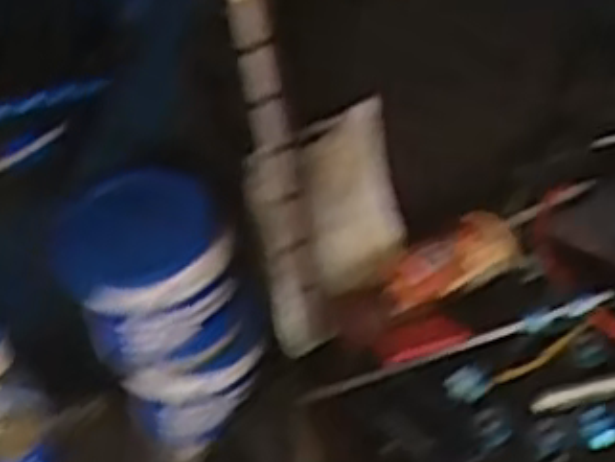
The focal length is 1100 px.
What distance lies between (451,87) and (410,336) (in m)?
0.202

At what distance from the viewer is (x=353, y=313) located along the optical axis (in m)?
0.762

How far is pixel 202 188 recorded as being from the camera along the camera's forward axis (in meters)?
0.722

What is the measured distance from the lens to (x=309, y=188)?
747mm

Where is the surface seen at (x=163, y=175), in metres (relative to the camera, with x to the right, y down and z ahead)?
(-0.094, -0.036, 0.718)

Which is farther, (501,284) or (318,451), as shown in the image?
(501,284)

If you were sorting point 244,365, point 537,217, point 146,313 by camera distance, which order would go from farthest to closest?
point 537,217 → point 244,365 → point 146,313

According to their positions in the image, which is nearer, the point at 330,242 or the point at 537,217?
the point at 330,242

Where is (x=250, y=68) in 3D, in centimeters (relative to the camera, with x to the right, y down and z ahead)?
(-3.5, -9.8, 66.9)

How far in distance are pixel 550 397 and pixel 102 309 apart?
0.293 m

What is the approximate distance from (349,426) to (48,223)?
0.236m

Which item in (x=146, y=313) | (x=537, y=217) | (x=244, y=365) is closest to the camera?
(x=146, y=313)

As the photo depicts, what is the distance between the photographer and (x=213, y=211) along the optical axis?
703mm

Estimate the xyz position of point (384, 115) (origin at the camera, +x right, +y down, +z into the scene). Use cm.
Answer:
(5.7, -8.5, 82.4)

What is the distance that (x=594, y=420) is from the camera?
68.9cm

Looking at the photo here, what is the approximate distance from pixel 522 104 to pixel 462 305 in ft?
0.567

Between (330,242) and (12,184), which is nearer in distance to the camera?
(12,184)

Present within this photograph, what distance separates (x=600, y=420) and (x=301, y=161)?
0.848 ft

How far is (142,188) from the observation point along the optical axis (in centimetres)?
72.0

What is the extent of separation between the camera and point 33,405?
718mm

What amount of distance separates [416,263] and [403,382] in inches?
3.40

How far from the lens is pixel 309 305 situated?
0.761m

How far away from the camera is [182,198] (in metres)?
0.714
